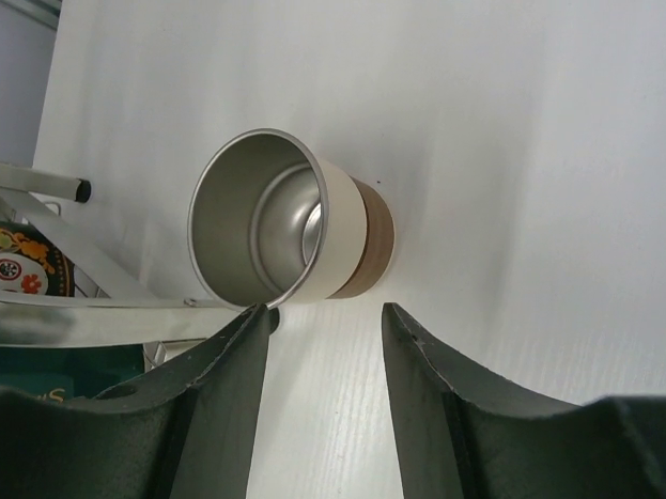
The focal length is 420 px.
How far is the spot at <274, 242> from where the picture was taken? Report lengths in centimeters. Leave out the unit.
22.0

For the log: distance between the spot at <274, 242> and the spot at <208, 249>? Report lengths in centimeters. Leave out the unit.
3.8

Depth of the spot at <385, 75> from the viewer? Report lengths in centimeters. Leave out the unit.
23.9

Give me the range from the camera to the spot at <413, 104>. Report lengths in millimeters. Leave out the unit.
228

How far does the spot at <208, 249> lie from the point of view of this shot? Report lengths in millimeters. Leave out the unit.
194

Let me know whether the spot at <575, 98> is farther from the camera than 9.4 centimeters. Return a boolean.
true

